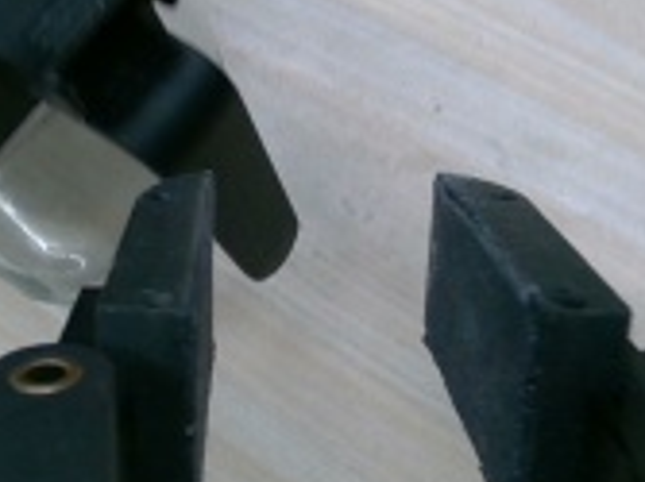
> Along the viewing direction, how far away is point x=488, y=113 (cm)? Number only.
19.6
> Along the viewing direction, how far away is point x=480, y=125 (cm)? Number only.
19.5
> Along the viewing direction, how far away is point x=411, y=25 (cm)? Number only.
20.5
